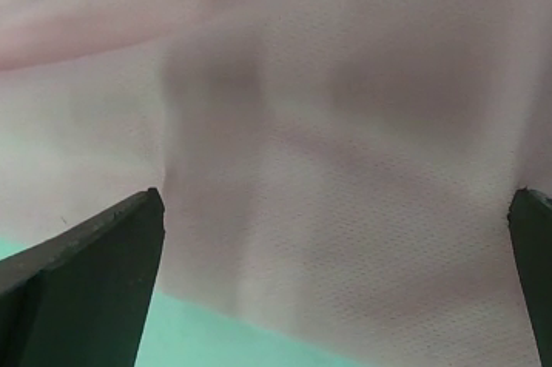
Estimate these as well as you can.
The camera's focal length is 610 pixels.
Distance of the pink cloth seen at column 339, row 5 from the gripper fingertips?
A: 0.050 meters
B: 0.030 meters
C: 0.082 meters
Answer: A
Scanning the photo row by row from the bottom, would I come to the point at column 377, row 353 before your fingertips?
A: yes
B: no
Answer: A
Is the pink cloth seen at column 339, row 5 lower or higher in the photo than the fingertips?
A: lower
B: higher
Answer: B
